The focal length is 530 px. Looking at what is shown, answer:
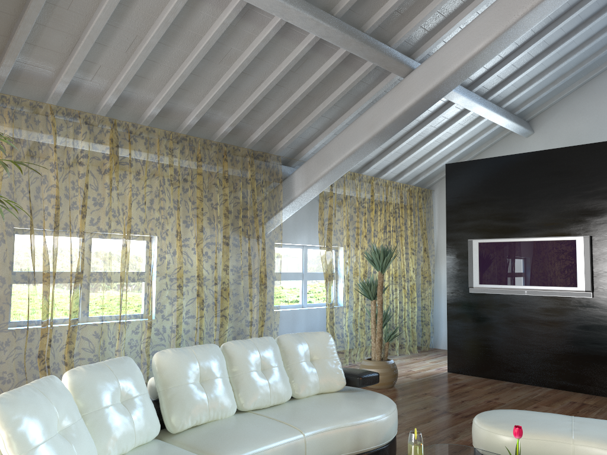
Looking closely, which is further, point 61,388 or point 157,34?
point 157,34

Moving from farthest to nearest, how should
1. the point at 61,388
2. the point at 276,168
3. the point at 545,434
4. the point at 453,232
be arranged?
the point at 276,168
the point at 453,232
the point at 545,434
the point at 61,388

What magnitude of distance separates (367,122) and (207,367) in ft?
11.3

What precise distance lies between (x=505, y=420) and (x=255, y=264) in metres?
7.93

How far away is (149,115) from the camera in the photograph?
490 centimetres

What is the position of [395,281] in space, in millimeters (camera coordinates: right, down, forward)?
(3450, 2043, 19801)

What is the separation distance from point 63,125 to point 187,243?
3058 mm

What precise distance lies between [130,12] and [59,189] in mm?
6047

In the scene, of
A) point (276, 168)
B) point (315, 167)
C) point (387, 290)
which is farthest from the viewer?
point (387, 290)

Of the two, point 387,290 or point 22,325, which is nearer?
point 22,325

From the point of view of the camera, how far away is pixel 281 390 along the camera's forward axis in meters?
3.33

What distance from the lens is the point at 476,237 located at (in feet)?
20.8

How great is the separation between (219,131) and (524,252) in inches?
142

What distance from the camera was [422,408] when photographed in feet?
15.7

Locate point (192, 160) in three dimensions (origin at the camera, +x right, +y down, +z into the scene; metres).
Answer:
(-2.10, -1.27, 9.98)

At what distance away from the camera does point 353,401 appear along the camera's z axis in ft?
11.3

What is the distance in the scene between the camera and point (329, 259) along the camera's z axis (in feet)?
76.6

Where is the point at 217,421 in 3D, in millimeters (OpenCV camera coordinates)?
(-479, 1079, 2921)

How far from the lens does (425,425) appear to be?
13.9 ft

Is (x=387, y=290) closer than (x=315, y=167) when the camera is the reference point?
No

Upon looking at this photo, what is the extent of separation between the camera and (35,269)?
9.23 m

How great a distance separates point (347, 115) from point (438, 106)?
1.34 m

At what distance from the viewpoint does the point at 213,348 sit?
10.3 feet
